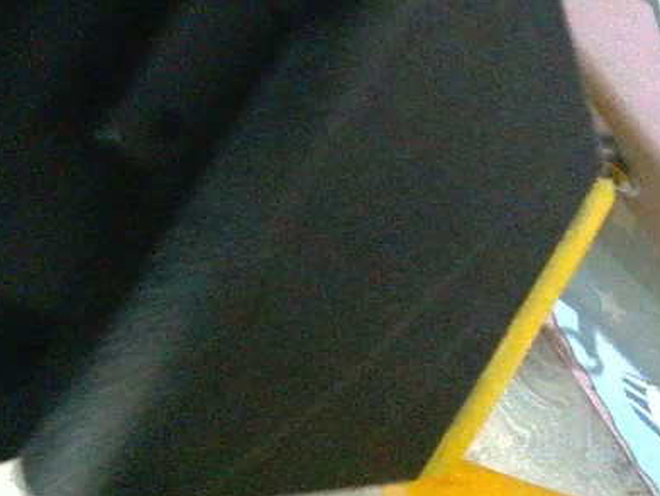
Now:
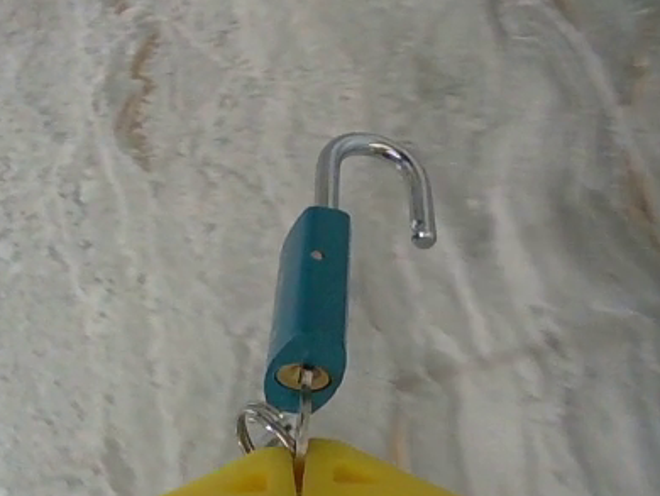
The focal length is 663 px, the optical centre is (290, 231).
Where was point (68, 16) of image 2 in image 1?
out of view
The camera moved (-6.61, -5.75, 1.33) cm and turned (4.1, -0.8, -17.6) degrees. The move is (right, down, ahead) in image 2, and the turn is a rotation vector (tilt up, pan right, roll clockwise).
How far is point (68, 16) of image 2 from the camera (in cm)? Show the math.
In image 1: out of view, so can't triangulate
Depth by eye ≈ 15.4 cm
